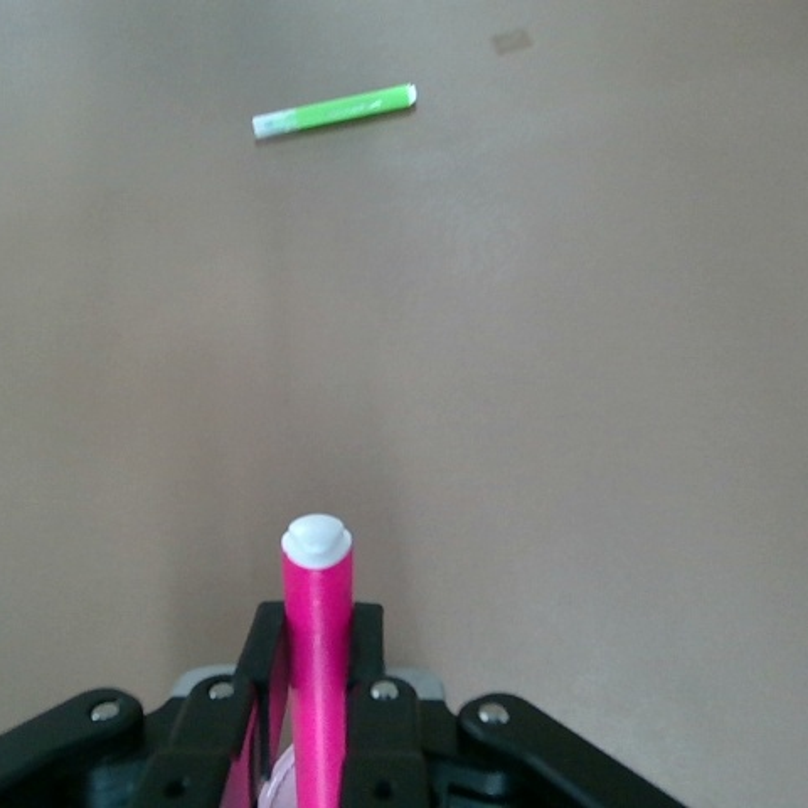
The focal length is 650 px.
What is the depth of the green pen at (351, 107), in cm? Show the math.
True size ≈ 13.3 cm
Edge pixels: (253, 128), (416, 94)
Size in pixels = sqrt((416 - 253)^2 + (128 - 94)^2) = 167 px
Distance = focal length * true size / size in pixels = 650 * 13.3 / 167 = 51.8 cm
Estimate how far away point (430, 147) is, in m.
0.499
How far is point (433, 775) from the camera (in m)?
0.106
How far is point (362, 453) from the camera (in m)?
0.411
